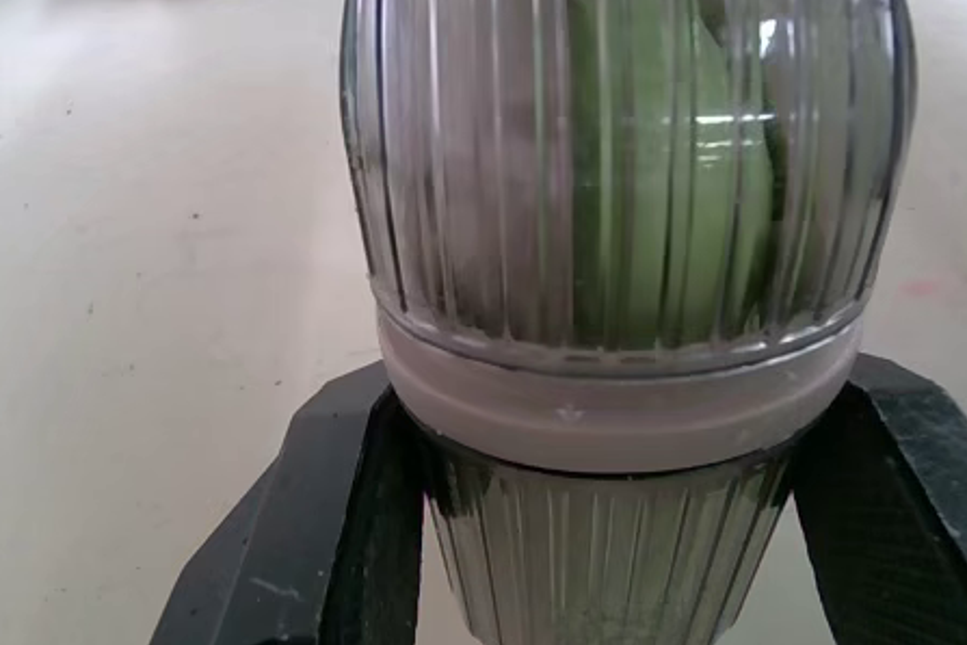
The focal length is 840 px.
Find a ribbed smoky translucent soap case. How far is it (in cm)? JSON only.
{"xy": [572, 165], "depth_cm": 5.8}
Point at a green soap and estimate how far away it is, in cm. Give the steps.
Location: (663, 187)
Opposite edges: (574, 161), (769, 157)
Span in the image = √((769 - 574)² + (161 - 157)²) = 195 px
Actual span ≈ 1.4 cm
Distance = focal length × actual span / span in the image = 840 × 1.4 / 195 = 6.0 cm
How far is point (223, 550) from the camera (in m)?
0.063
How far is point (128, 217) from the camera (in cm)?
20.9
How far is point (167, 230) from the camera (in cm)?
20.5
